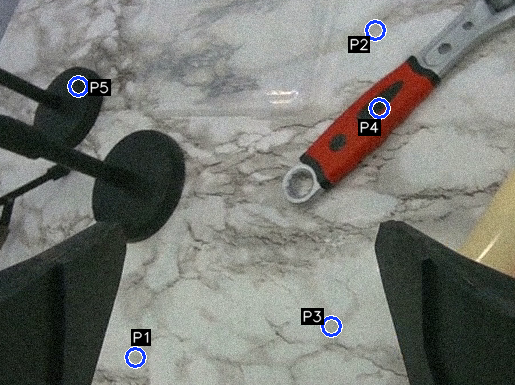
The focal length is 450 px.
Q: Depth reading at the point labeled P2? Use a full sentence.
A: The camera sees the point labeled P2 at a depth of 34.5cm.
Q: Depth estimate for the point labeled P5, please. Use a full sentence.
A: By my estimate, the point labeled P5 is 52.4cm from the camera.
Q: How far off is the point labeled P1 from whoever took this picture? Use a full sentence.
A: The camera is separated from the point labeled P1 by 38.1cm.
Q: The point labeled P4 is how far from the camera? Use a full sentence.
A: In camera coordinates, the point labeled P4 has a depth of 30.6cm.
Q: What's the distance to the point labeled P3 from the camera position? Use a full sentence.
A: The point labeled P3 appears at a camera distance of 29.9cm.
